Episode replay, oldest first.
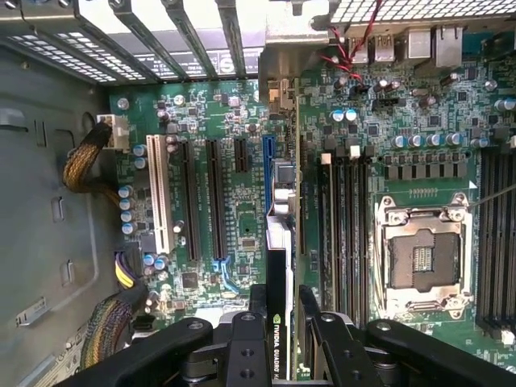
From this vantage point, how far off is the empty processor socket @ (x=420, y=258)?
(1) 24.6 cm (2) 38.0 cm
(1)
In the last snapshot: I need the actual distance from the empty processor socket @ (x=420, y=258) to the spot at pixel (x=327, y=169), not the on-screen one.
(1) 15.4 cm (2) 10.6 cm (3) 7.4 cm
(2)
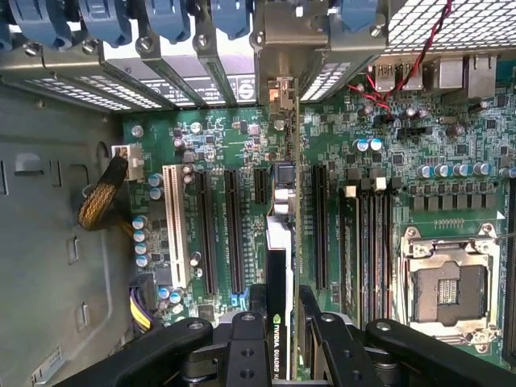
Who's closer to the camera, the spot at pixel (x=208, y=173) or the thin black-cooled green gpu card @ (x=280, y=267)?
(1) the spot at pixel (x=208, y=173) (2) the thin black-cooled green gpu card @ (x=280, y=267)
(2)
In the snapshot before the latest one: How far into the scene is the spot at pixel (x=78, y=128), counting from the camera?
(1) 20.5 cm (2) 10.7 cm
(1)
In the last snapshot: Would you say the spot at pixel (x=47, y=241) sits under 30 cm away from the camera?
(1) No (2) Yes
(2)
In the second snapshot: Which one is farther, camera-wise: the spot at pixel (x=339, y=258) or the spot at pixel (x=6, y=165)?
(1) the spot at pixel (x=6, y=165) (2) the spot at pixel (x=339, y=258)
(2)
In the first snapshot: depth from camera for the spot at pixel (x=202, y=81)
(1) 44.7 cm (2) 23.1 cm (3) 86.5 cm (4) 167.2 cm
(2)
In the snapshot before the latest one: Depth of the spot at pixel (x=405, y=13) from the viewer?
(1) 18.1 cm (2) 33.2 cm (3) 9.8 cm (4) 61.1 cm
(1)
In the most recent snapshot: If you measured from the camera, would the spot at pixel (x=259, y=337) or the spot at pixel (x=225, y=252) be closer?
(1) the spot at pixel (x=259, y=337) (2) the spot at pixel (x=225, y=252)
(1)
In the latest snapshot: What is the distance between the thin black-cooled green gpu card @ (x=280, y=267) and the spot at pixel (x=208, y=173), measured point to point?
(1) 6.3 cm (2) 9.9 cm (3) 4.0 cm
(2)
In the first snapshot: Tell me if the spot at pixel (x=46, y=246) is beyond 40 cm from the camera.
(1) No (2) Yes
(1)
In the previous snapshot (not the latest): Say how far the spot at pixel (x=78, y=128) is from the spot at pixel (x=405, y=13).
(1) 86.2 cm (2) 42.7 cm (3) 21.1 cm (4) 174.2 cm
(3)
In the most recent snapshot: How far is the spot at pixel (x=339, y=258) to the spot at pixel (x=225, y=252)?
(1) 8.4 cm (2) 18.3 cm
(1)
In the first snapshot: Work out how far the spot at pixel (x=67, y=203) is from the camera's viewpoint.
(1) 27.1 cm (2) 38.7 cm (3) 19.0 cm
(3)
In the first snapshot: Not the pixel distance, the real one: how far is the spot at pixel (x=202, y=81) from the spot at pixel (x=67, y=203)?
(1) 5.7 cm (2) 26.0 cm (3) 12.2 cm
(3)
